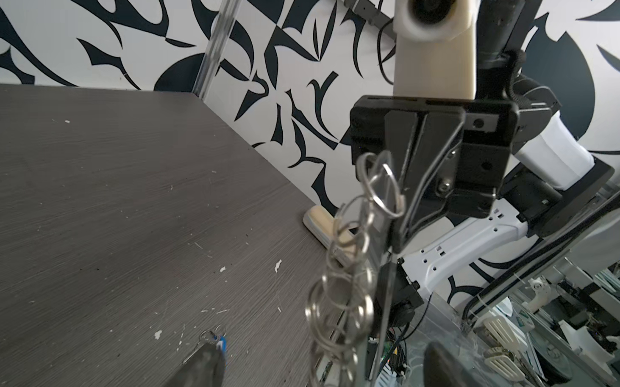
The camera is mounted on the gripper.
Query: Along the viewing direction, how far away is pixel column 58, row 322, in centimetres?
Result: 31.7cm.
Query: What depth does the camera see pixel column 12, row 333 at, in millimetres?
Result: 293mm.
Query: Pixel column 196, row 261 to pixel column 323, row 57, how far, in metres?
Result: 0.585m.
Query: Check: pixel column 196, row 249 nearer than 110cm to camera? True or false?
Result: True.
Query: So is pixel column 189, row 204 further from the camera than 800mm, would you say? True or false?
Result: False.
